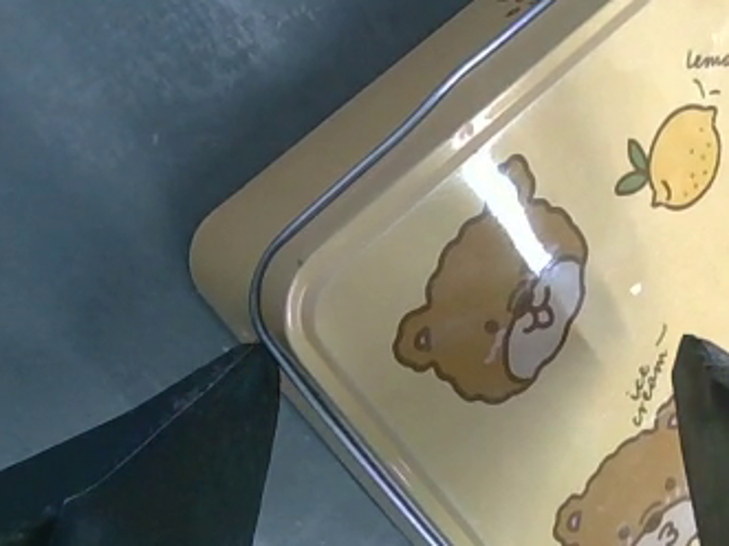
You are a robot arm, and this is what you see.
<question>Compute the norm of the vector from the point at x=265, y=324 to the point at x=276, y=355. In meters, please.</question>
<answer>0.005 meters</answer>
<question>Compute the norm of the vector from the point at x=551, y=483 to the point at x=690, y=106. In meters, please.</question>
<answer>0.076 meters</answer>
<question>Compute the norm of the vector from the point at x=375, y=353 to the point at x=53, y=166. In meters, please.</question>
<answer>0.068 meters</answer>
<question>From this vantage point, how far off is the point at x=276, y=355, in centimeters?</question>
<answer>13.9 centimeters</answer>
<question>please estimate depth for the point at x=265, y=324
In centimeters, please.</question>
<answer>13.9 centimeters</answer>
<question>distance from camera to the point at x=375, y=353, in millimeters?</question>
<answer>139 millimeters</answer>
